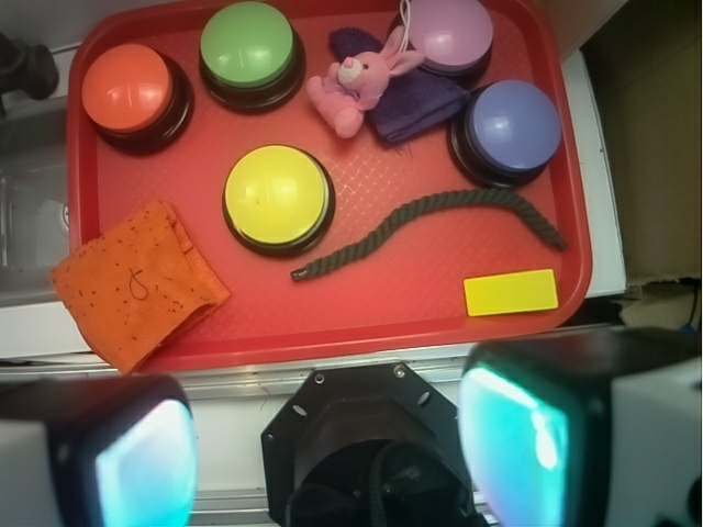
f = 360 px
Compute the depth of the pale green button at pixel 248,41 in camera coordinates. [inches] 10.3 in
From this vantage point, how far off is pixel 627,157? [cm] 29.8 cm
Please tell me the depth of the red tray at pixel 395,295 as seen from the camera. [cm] 28.7 cm
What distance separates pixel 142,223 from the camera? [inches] 10.7 in
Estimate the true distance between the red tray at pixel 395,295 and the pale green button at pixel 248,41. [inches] 8.8 in
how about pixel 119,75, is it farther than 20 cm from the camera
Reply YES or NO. YES
